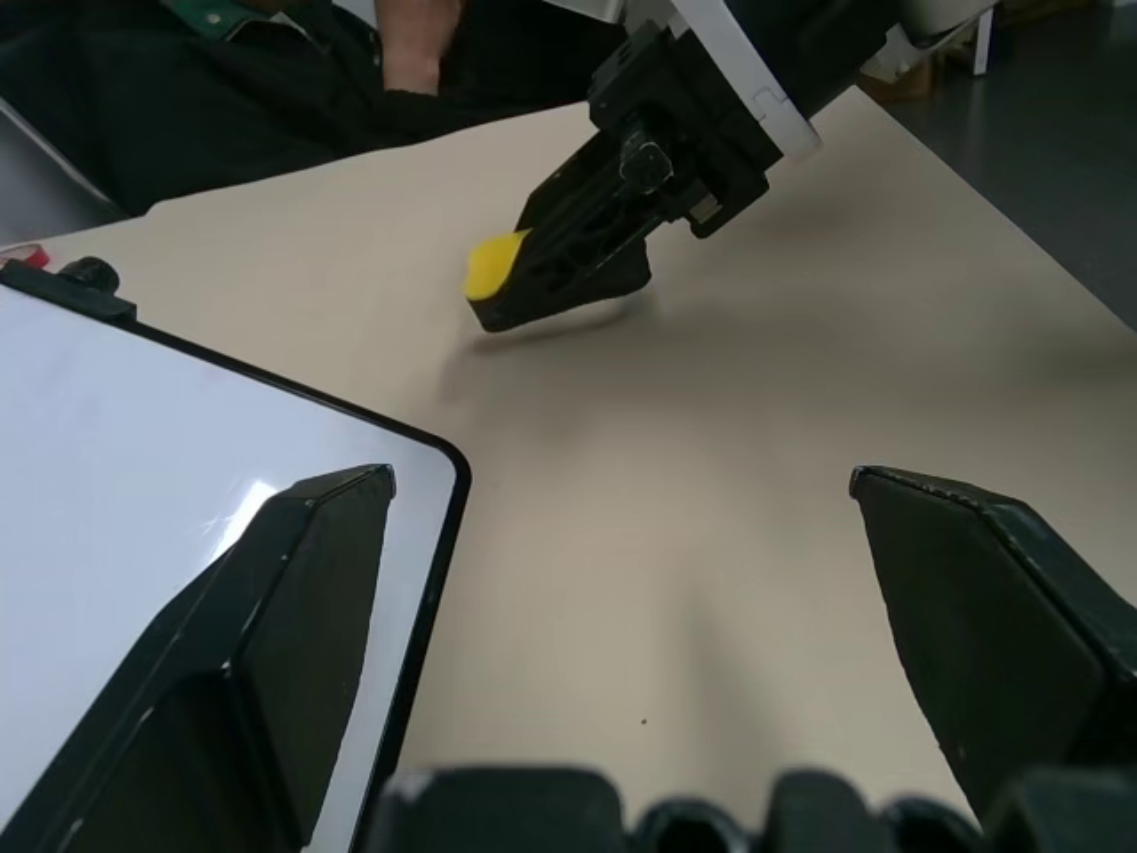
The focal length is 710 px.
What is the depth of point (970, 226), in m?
0.303
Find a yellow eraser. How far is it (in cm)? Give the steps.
Position in the image: (491, 262)
Endpoints: (473, 301), (502, 235)
Size in the image = √((502 − 473)² + (301 − 235)²) = 72 px
Physical size ≈ 2.9 cm
Depth = focal length × physical size / size in the image = 710 × 2.9 / 72 = 28.6 cm
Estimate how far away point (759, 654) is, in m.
0.179
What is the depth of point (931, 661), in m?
0.082
